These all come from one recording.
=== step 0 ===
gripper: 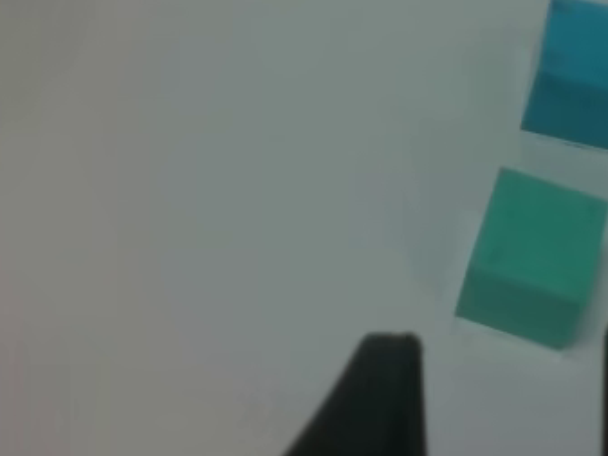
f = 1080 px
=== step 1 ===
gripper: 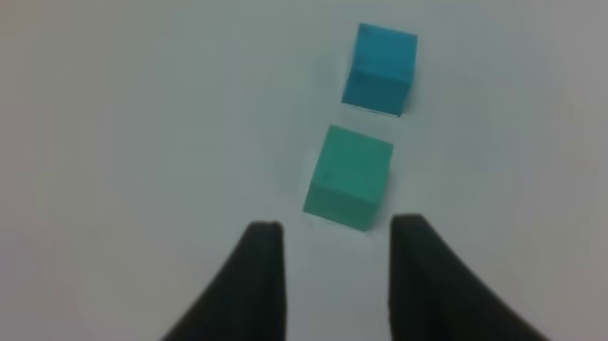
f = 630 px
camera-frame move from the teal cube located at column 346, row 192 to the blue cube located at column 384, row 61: 2.8cm to the right, 7.5cm up and 5.7cm forward
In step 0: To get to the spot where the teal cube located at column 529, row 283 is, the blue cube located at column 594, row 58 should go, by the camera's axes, 2.8cm to the left, 7.6cm down and 5.6cm back.
